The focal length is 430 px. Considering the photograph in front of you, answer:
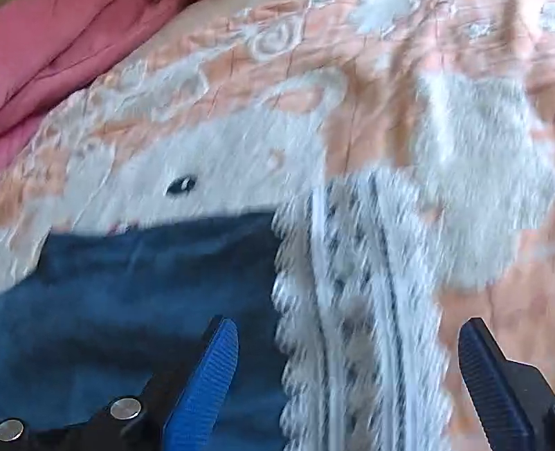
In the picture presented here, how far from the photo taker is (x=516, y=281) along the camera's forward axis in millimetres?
169

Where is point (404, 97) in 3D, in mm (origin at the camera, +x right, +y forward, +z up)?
(89, 286, 93)

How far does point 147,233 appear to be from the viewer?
28.9 centimetres

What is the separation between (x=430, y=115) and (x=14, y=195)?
53.3cm

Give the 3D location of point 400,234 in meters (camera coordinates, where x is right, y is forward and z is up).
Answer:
(0.057, 0.191, -0.004)

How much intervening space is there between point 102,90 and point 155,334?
536 mm

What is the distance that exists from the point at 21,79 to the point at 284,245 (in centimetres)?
75.8

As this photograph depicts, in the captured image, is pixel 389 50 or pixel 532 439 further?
pixel 389 50

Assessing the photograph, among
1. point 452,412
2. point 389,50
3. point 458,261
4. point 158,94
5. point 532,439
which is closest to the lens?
point 532,439

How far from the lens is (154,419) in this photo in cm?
7.5

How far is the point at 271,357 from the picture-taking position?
193 millimetres

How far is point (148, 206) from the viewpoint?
0.348 m

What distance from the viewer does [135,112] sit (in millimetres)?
505

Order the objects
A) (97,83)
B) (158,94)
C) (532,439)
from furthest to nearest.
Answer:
(97,83) → (158,94) → (532,439)

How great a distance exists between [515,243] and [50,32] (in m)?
0.934

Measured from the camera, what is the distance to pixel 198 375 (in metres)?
0.090

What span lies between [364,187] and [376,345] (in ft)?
0.258

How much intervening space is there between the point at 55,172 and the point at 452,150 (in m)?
0.467

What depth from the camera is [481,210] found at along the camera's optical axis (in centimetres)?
20.1

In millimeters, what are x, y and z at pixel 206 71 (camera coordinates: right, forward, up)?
(-91, 490, 185)

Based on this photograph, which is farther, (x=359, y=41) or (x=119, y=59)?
(x=119, y=59)

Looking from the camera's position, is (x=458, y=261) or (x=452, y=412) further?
(x=458, y=261)

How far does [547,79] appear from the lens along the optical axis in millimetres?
237
